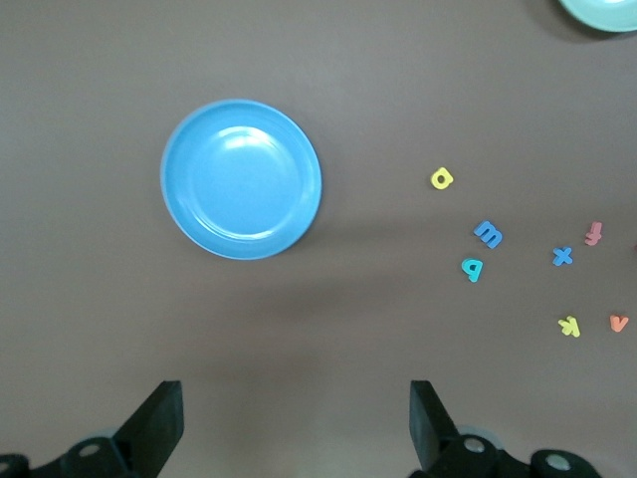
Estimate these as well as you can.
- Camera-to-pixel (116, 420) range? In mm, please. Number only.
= 577
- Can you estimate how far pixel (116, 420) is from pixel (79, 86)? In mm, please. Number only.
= 473
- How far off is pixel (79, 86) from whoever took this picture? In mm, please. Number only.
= 469
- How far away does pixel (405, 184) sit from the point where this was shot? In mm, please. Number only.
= 509
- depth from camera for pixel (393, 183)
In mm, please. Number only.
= 508
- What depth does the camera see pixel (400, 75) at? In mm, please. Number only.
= 478
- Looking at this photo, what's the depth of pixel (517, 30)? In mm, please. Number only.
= 470
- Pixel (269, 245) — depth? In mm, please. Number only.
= 505
